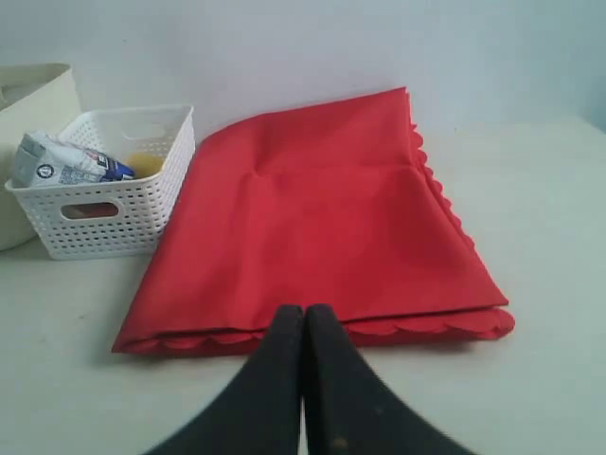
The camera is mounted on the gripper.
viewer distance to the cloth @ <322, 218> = 490 mm
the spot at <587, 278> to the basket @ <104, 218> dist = 441 mm
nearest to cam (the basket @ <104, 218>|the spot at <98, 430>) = the spot at <98, 430>
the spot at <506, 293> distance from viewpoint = 396 mm
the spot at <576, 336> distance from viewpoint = 351 mm
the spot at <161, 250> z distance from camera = 430 mm
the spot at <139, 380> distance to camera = 341 mm
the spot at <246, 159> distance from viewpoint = 597 mm
